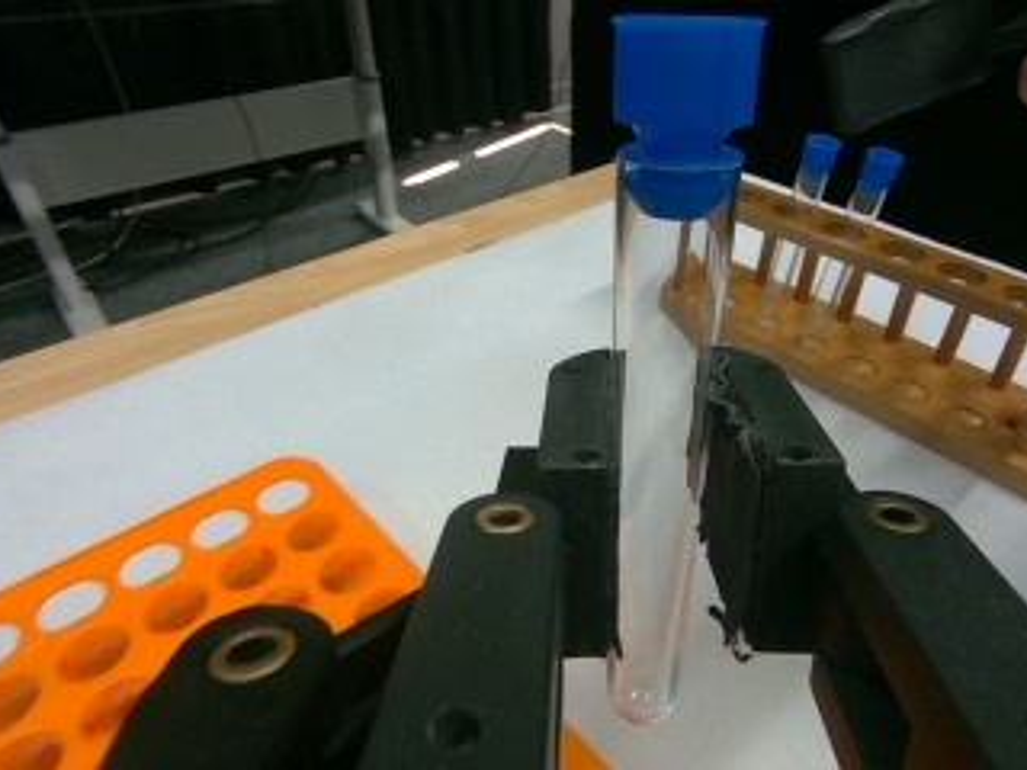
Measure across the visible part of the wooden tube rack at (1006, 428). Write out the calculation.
Real size: about 9.0 cm
Opposite edges: (883, 423), (948, 252)
Apparent size = sqrt((948 - 883)^2 + (423 - 252)^2) = 183 px
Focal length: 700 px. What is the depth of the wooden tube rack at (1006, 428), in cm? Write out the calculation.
Depth = focal length * real size / apparent size = 700 * 9.0 / 183 = 34.4 cm
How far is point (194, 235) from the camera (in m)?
1.844
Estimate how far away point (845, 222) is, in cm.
36.2
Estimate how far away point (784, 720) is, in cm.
23.9
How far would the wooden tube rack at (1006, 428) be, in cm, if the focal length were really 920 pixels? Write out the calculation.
Depth = focal length * real size / apparent size = 920 * 9.0 / 183 = 45.2 cm
